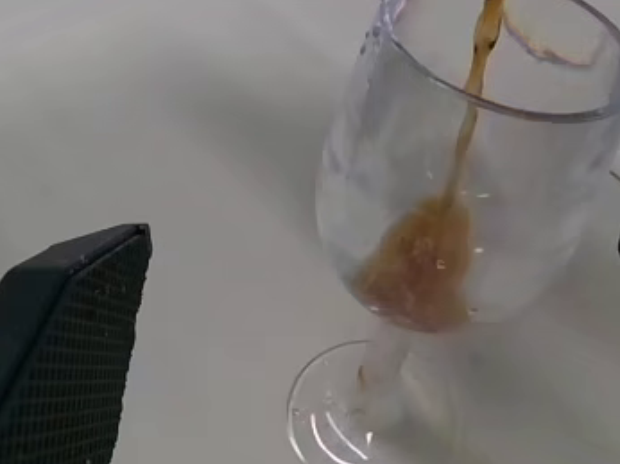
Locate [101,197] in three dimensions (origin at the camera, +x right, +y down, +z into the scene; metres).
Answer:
(-0.100, -0.017, 0.339)

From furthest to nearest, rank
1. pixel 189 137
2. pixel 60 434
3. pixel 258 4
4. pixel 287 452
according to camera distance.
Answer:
pixel 258 4, pixel 189 137, pixel 287 452, pixel 60 434

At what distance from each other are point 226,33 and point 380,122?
32.3 cm

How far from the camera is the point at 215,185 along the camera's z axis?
0.349 metres

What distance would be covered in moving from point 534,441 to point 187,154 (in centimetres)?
21.1

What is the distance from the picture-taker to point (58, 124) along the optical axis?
0.373 meters

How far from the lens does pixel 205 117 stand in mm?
384

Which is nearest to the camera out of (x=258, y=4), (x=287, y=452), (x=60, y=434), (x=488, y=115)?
(x=60, y=434)

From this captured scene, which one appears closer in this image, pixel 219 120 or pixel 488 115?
pixel 488 115

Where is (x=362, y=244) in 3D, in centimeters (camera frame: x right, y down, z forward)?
(1.2, 0.3, 16.6)

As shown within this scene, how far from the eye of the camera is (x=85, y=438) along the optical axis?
7.9 centimetres

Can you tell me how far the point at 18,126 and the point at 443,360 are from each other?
0.813ft

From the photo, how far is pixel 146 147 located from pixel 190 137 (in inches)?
0.95

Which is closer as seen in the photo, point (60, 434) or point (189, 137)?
point (60, 434)

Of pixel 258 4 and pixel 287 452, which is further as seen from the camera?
pixel 258 4

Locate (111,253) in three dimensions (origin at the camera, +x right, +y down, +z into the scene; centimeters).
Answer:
(-2.4, 0.3, 8.7)

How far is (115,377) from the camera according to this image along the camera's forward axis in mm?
90

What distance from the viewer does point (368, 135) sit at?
0.150m

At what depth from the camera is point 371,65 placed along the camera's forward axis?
0.144 meters

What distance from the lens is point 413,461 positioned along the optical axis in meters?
0.258

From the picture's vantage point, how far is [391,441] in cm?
26.3

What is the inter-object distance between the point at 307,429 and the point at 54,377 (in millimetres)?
204

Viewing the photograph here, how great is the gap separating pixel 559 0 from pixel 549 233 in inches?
1.99
